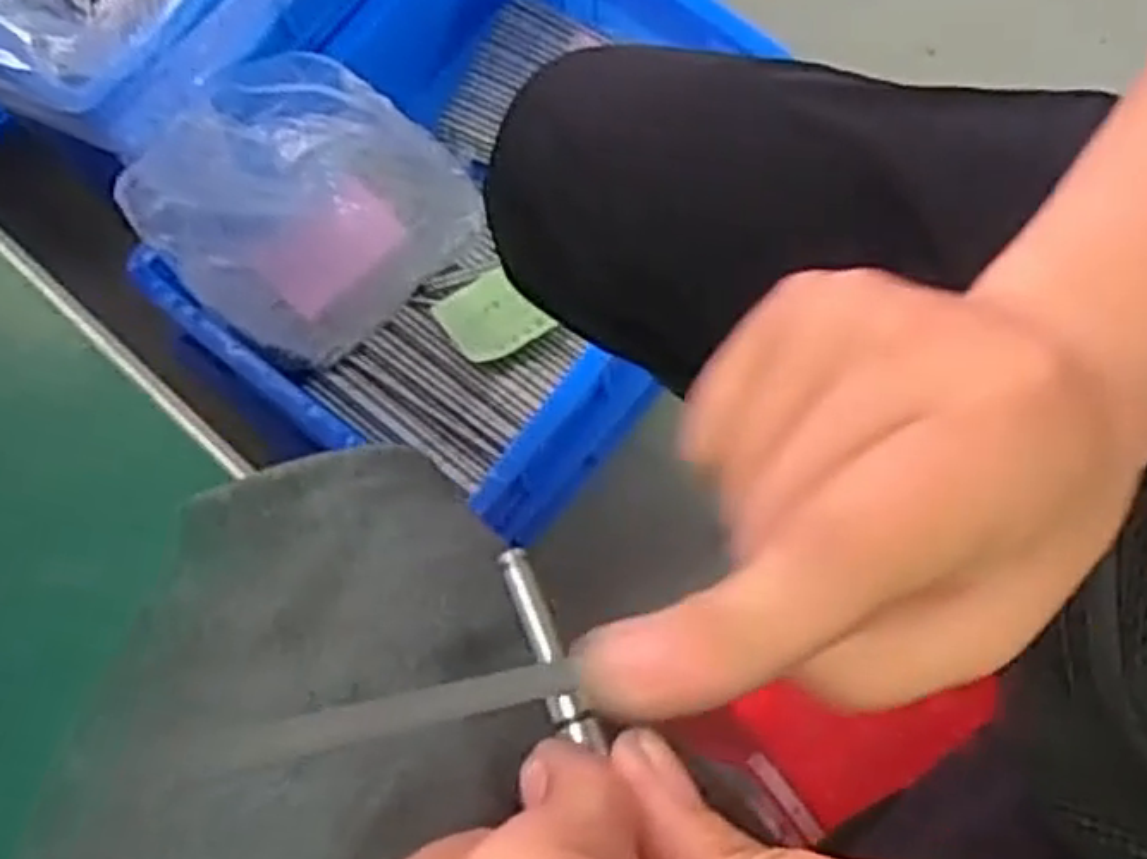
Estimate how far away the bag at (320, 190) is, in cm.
71.5
